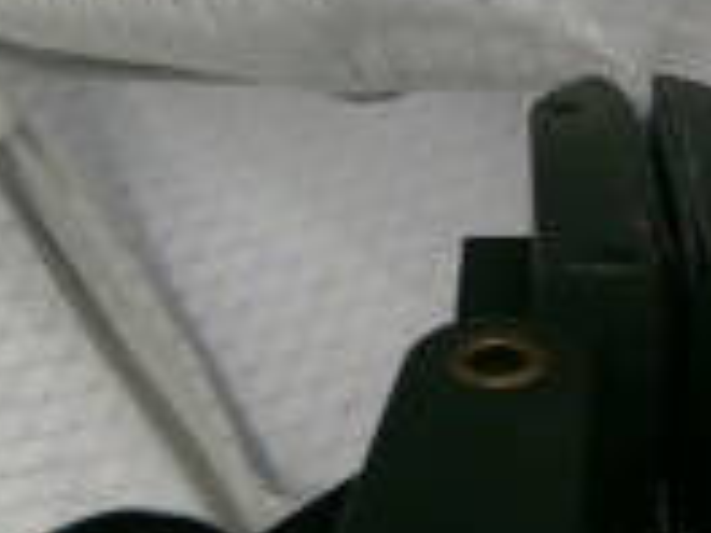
closer to camera (the surface at <99, 223> vs the surface at <573, 406>) ... surface at <573, 406>
the surface at <363, 51> depth estimate (metres) ... 0.171
range to the surface at <207, 331> (metres) ... 0.223
